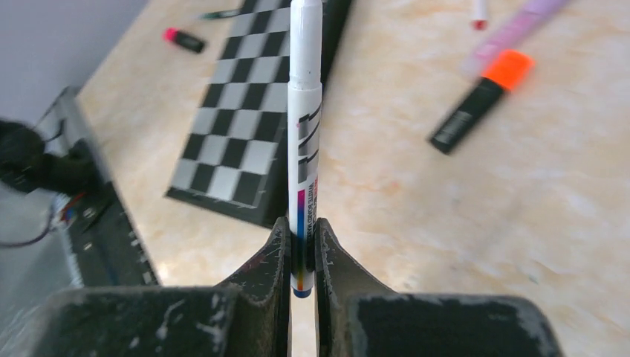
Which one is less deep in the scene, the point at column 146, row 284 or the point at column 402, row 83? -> the point at column 402, row 83
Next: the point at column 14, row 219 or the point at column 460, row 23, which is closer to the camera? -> the point at column 460, row 23
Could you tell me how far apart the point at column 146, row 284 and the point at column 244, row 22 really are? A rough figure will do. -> 37 centimeters
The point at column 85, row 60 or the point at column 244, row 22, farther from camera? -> the point at column 85, row 60
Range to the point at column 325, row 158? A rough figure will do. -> 35 centimeters
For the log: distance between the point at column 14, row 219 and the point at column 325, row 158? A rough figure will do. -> 67 centimeters
